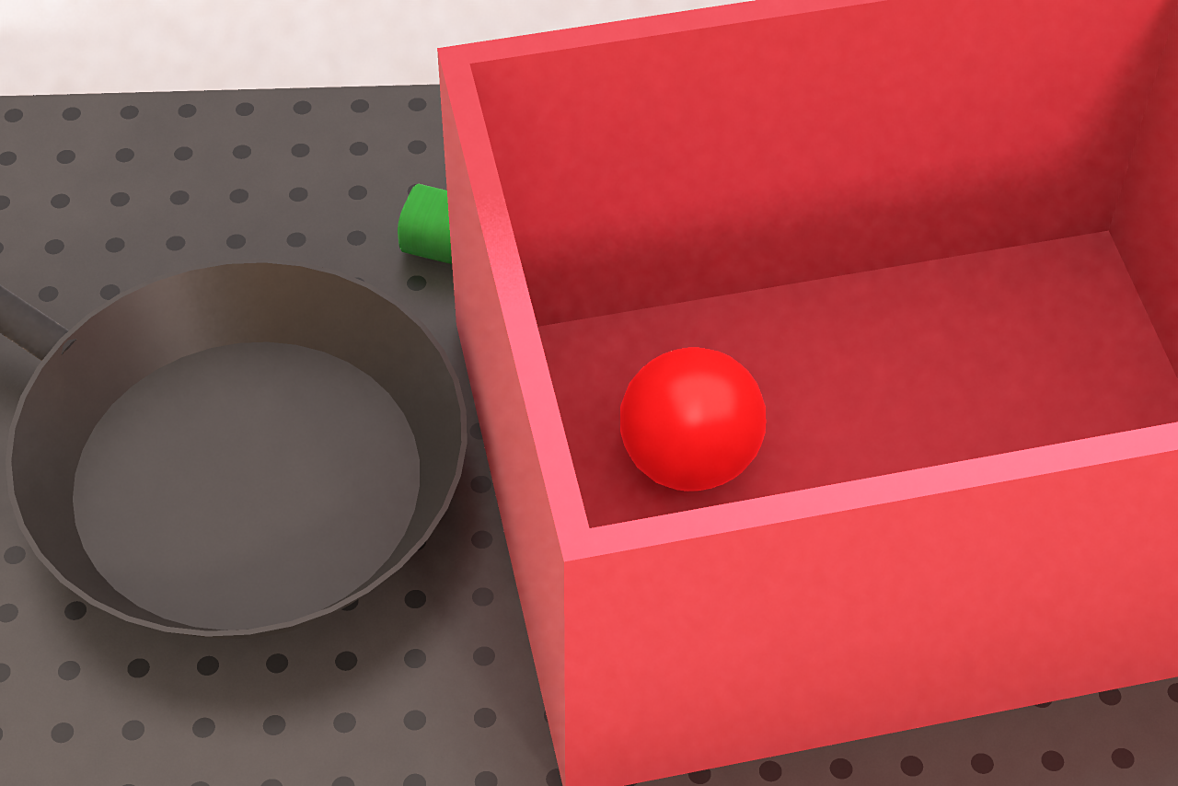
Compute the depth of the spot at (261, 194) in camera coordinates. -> Looks like 131.0cm.
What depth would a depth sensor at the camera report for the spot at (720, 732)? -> 106.1cm or so.
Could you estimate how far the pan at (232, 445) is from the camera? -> The pan at (232, 445) sits about 119.8cm away.
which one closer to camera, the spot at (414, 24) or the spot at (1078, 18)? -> The spot at (1078, 18) sits closer.
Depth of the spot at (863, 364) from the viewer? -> Looks like 123.5cm.
